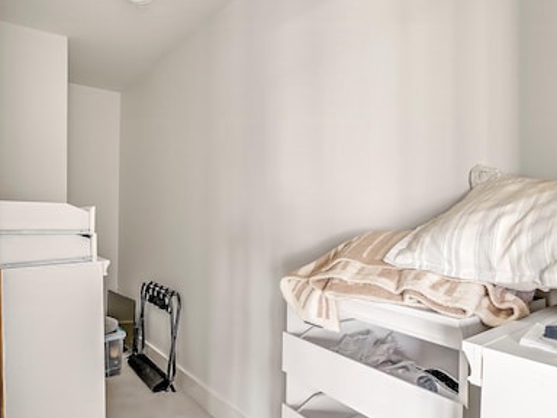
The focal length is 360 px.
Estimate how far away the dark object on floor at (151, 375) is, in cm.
266.0
